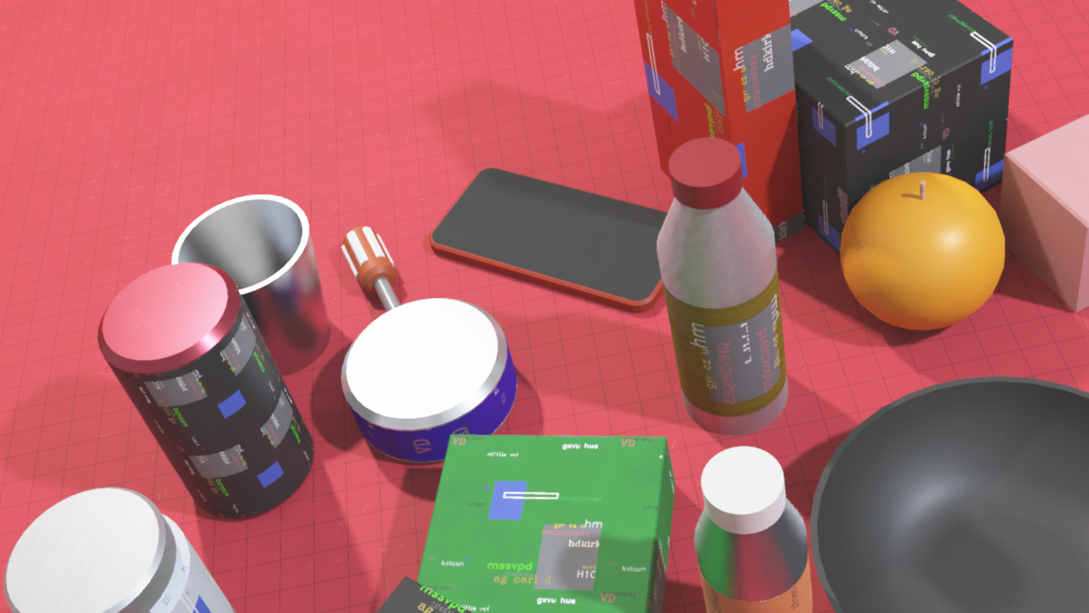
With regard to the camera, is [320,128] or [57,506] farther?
[320,128]

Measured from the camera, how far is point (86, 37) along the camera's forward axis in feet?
3.363

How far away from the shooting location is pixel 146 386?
0.631 meters

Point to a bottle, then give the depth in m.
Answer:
(721, 293), 0.616 m

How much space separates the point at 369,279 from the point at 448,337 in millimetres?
86

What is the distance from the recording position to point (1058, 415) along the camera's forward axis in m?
0.628

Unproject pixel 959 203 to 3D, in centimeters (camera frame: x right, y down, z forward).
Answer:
(19.4, -4.8, 67.1)

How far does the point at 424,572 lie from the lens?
624 millimetres

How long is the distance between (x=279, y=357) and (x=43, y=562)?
232 millimetres

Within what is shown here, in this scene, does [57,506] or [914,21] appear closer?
[57,506]

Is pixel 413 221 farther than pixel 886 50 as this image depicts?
Yes

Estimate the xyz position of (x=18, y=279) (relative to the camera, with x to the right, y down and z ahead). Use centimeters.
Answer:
(-31.6, -1.6, 86.2)

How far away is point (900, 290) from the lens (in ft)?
2.205

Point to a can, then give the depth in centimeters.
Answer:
(429, 378), 70.4 centimeters

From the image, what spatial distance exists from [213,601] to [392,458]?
16.5 centimetres

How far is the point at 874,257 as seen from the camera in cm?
67.5

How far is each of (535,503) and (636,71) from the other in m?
0.348

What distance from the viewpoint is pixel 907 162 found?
2.359 feet

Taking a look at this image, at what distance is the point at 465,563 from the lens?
0.624 m
